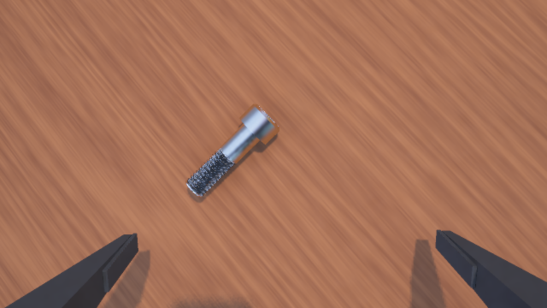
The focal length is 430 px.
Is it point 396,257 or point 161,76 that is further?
point 161,76

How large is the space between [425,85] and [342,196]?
0.185 ft

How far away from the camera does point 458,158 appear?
171mm

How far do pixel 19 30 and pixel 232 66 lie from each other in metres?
0.11

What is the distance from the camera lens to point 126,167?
0.639ft

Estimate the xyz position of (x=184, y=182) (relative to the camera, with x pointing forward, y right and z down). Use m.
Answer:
(0.190, -0.039, 0.013)

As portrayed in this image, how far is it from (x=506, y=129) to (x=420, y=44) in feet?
0.16

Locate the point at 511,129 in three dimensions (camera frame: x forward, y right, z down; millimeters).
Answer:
(169, 93, -10)

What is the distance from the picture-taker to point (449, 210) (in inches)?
6.72

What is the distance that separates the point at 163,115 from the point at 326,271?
9.8cm

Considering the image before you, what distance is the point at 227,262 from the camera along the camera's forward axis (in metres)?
0.18

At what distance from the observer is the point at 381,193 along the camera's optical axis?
0.17 metres

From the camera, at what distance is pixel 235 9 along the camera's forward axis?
0.19m

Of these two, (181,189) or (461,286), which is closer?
(461,286)

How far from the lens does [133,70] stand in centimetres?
19.7

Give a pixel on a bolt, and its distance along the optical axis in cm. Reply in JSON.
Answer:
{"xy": [233, 149], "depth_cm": 17.4}

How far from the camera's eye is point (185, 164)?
0.624ft
